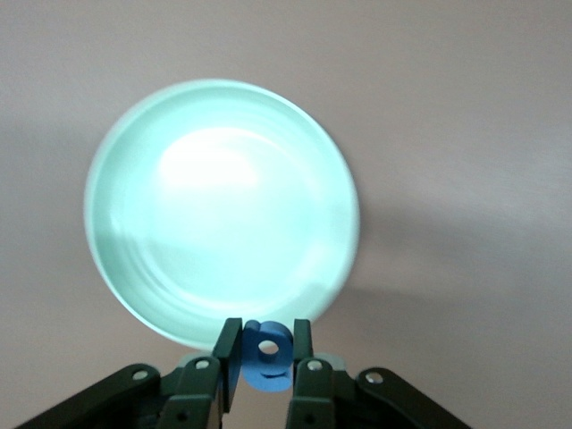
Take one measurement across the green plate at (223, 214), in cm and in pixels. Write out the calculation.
True span ≈ 19.8 cm
Opposite edges: (89, 244), (349, 174)
Span in pixels = sqrt((349 - 89)^2 + (244 - 174)^2) = 269 px
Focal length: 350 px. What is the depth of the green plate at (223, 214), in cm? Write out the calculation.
Distance = focal length * true span / span in pixels = 350 * 19.8 / 269 = 25.8 cm
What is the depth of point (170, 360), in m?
0.295
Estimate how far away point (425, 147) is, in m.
0.268
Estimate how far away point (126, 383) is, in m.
0.104
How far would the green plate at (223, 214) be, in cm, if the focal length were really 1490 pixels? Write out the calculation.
Distance = focal length * true span / span in pixels = 1490 * 19.8 / 269 = 109.7 cm
